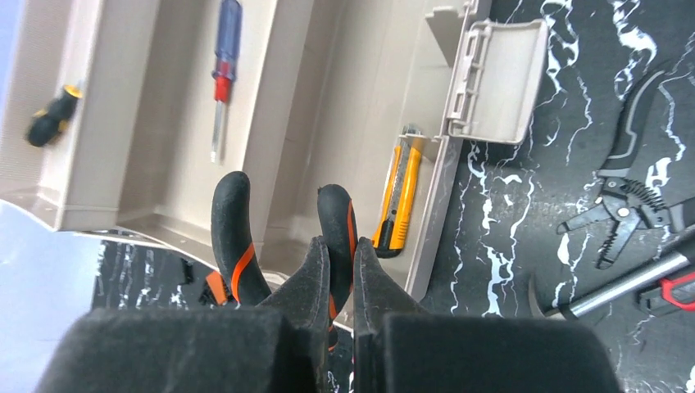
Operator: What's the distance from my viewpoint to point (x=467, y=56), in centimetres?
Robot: 26.2 cm
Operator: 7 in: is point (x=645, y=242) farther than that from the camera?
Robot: yes
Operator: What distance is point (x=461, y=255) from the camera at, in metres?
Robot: 0.356 m
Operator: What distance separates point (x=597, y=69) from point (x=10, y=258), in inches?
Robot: 34.1 in
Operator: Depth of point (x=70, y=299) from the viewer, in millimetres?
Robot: 674 mm
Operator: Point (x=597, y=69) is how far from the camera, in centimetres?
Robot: 31.3 cm
